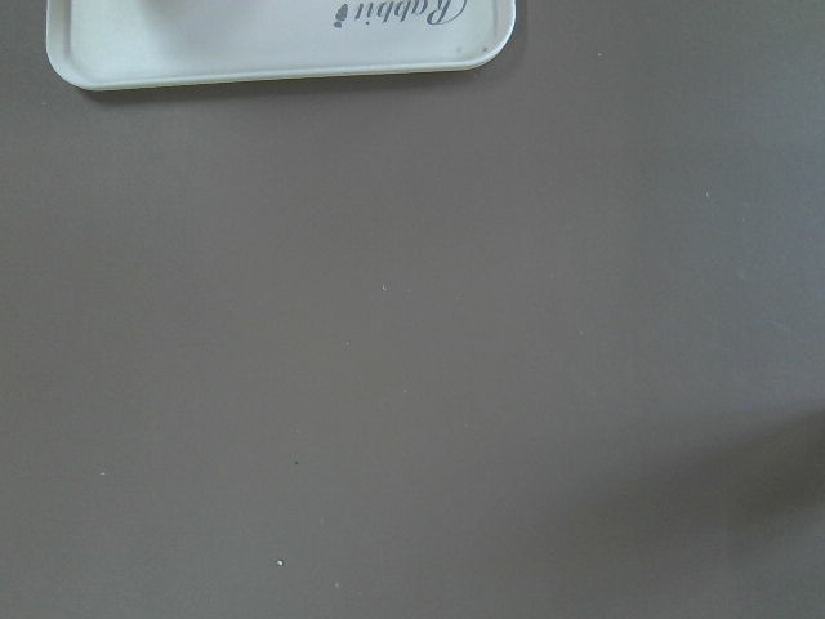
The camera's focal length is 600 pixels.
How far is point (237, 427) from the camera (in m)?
0.38
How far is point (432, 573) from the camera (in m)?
0.36
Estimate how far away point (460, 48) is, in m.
0.39
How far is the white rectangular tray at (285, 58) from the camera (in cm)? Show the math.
Real size ≈ 30.4 cm
Opposite edges: (47, 45), (504, 45)
Size in pixels = 504 − 47 = 457 px
Distance = focal length × real size / size in pixels = 600 × 30.4 / 457 = 39.9 cm
